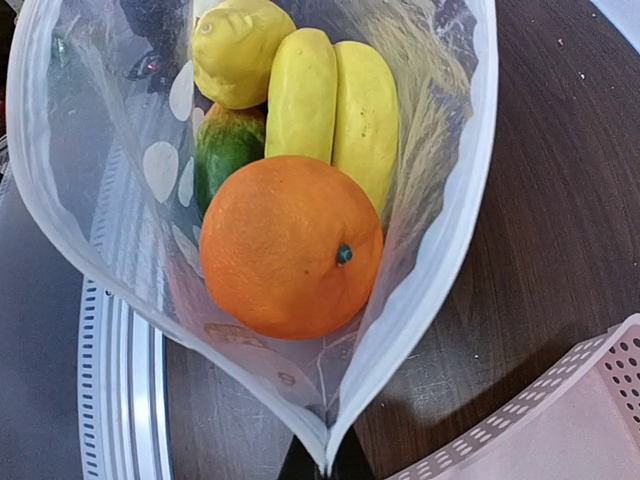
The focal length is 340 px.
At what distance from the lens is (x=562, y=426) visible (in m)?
0.20

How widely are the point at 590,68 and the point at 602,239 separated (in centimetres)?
26.3

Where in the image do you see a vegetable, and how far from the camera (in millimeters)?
[222, 146], 176 millimeters

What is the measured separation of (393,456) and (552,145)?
0.33 metres

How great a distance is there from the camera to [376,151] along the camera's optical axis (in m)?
0.17

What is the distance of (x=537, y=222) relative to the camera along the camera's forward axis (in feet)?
0.88

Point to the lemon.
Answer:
(240, 46)

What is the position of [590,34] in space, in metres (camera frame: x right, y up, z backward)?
(0.414, 0.317, -0.347)

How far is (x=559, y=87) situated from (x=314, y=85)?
0.35 m

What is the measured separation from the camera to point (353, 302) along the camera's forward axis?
125mm

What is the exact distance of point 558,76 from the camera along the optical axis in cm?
32.4

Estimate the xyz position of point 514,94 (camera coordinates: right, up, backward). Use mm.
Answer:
(217, 165, -324)

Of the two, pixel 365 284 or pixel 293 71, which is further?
pixel 293 71

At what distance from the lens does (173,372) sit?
277 millimetres

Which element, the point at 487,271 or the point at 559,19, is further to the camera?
the point at 559,19

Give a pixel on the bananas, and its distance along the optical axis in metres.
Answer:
(336, 105), 0.162 metres

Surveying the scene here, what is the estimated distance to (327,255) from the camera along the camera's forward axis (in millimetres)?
112

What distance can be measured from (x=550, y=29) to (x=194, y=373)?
24.85 inches

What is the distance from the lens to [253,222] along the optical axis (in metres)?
0.11

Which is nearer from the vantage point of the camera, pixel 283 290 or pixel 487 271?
pixel 283 290
